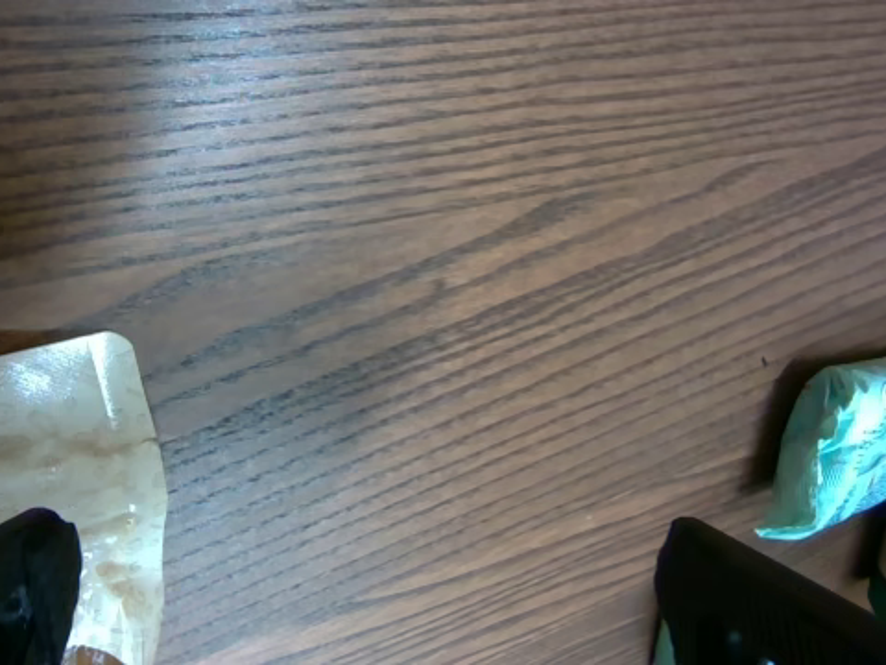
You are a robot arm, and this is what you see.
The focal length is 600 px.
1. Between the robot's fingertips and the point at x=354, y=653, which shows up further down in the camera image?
the point at x=354, y=653
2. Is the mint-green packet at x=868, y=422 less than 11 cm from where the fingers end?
no
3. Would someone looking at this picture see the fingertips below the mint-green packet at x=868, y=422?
yes
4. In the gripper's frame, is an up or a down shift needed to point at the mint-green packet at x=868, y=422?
down
